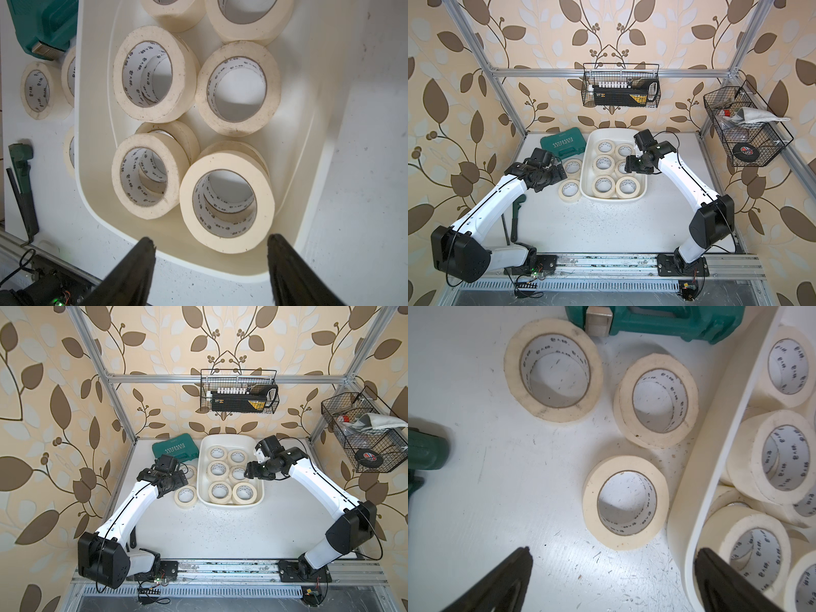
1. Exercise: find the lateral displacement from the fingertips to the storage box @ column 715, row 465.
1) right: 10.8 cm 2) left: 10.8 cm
1
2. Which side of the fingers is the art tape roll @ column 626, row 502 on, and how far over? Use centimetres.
Right: 1.9 cm
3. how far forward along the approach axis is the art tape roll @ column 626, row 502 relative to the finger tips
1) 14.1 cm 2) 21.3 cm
1
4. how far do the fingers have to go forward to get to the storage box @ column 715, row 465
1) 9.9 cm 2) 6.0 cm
1
